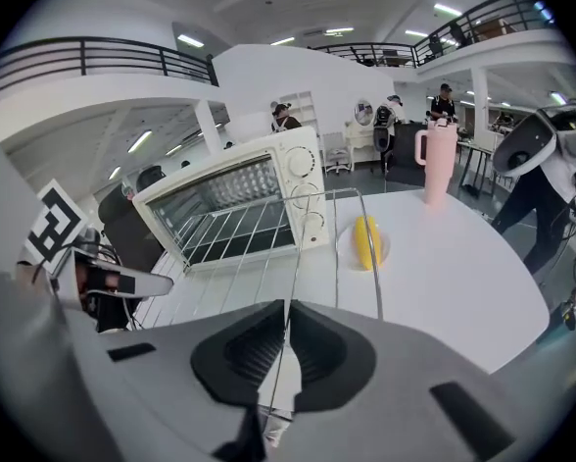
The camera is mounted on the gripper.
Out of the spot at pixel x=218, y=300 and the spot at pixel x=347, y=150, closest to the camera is the spot at pixel x=218, y=300.
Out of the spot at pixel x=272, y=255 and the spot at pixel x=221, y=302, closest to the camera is the spot at pixel x=221, y=302.
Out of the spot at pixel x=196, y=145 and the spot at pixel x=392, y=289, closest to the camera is the spot at pixel x=392, y=289.
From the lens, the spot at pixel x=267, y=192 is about 52 centimetres away.
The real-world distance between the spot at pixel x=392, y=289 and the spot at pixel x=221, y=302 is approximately 34 centimetres.
